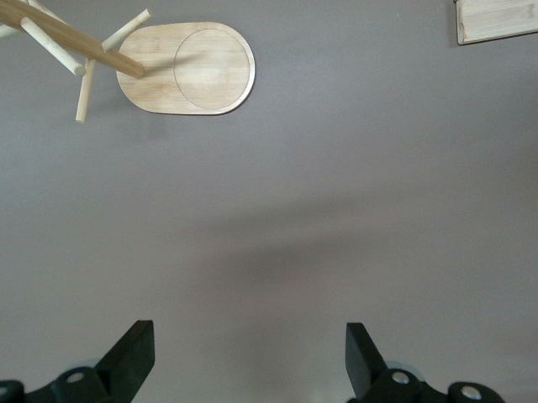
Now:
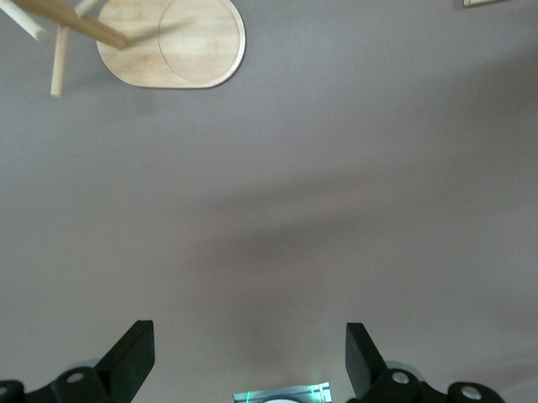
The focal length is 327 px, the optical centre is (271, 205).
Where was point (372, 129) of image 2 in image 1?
[374, 156]
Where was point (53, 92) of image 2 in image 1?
[78, 119]
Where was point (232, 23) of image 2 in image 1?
[243, 56]
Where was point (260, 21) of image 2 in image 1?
[269, 54]
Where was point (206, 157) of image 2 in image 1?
[215, 179]
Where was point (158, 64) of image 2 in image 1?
[173, 92]
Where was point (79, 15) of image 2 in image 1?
[105, 49]
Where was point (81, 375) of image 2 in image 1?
on the gripper
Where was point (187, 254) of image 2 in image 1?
[193, 274]
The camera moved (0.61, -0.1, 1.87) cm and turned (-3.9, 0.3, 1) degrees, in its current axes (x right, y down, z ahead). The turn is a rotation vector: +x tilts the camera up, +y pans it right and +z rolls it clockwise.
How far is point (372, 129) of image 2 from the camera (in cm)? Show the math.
Same point in image 1: (374, 156)
Lens distortion: small
Without the rotation = (374, 156) rotated by (3.9, -0.3, -1) degrees = (372, 131)
Parallax in y = 131 - 129 = 2 px, too small to triangulate
Estimated depth: about 50.7 cm
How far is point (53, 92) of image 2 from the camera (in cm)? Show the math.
Same point in image 1: (78, 119)
Lens distortion: small
Without the rotation = (78, 119) rotated by (3.9, -0.3, -1) degrees = (70, 98)
Parallax in x = 70 - 53 = 17 px
Pixels from centre = 70 - 271 = -201 px
Depth = (focal length * move right - pixels from centre * move ahead) / parallax = (327 * 0.61 - (-201) * 1.87) / 17 = (199.47 - (-375.87)) / 17 = 575.34 / 17 = 33.8 cm
